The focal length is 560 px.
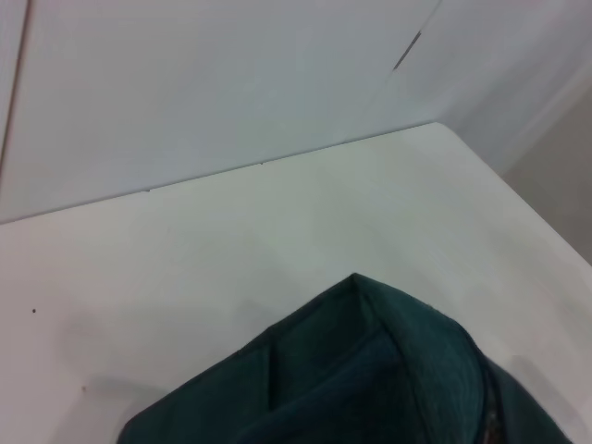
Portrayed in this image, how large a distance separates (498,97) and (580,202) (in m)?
0.647

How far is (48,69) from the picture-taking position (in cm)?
29.5

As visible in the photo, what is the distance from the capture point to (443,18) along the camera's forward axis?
21.70 inches

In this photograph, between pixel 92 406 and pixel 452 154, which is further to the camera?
pixel 452 154

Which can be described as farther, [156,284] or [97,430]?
[156,284]

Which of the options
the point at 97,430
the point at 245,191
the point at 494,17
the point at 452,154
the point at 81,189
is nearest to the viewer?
the point at 97,430

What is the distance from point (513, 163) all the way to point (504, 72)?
0.680 metres

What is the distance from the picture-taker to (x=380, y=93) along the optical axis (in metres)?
0.601

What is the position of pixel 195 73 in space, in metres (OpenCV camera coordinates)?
(-0.063, -0.100, 0.375)

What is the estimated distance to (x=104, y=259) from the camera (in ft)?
1.300

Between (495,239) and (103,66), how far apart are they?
0.502 m

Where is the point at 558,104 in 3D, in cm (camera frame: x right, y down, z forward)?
(57.0, -25.7, 121.1)

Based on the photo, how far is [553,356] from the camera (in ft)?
1.868

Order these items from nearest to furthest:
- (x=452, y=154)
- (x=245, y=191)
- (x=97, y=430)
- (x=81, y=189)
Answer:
1. (x=97, y=430)
2. (x=81, y=189)
3. (x=245, y=191)
4. (x=452, y=154)

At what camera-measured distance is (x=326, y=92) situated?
0.519 metres

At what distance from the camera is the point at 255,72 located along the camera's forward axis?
41.9 centimetres

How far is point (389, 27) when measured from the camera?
0.494 meters

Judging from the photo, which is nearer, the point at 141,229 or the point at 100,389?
the point at 100,389

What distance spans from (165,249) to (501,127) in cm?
82.9

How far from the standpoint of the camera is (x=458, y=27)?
58.9 cm

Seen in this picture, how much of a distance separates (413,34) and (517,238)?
0.977 ft

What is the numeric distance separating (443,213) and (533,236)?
0.483ft

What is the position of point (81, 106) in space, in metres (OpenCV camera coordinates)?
(-0.123, -0.070, 0.334)
